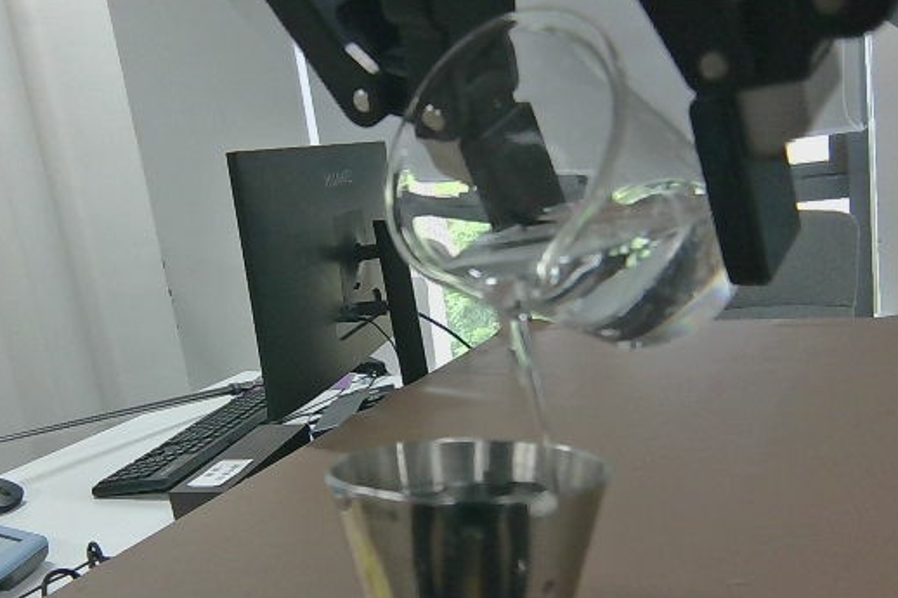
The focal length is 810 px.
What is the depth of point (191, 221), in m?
2.489
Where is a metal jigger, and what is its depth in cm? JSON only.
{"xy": [467, 529], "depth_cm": 11.2}
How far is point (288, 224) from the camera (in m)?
0.998
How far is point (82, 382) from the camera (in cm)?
261.8
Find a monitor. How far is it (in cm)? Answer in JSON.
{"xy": [325, 267], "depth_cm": 109.6}
